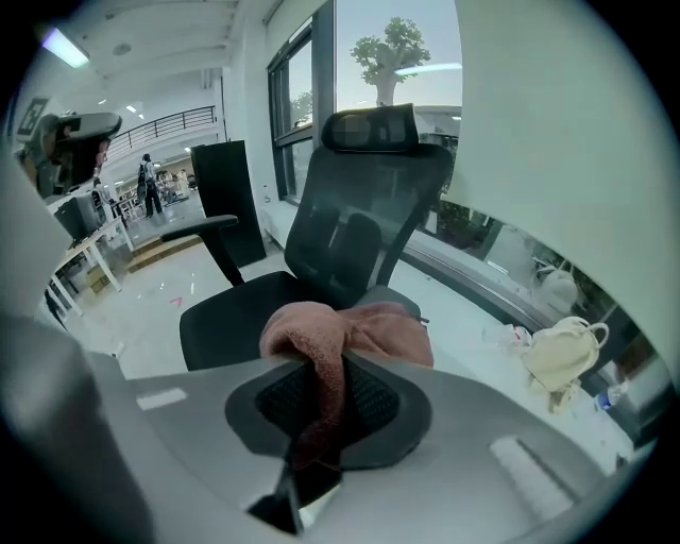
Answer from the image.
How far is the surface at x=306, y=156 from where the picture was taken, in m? 1.306
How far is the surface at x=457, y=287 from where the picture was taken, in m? 0.587
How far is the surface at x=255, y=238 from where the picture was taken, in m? 1.367
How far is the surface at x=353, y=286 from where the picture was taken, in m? 0.492
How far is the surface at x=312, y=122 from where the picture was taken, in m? 0.867
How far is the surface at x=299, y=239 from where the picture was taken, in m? 0.624
